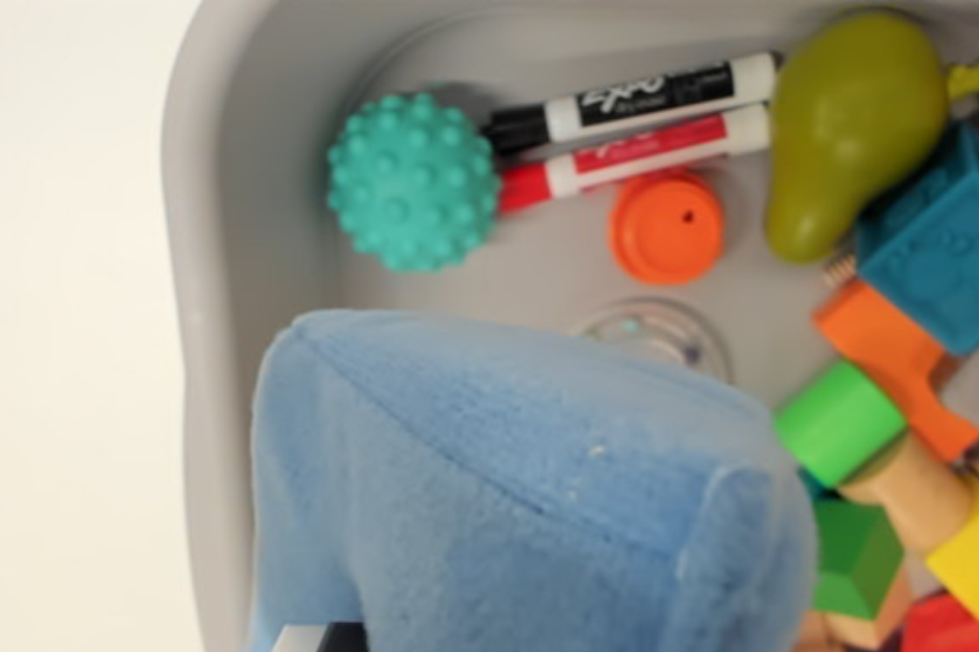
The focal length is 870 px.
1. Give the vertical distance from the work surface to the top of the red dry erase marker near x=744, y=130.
0.016m.
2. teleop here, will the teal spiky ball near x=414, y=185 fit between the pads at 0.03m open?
No.
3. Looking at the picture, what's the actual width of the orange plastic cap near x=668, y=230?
0.047m.
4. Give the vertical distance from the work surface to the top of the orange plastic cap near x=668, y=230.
0.029m.
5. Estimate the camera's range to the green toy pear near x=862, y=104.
0.318m.
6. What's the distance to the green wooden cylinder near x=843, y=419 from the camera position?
0.385m.
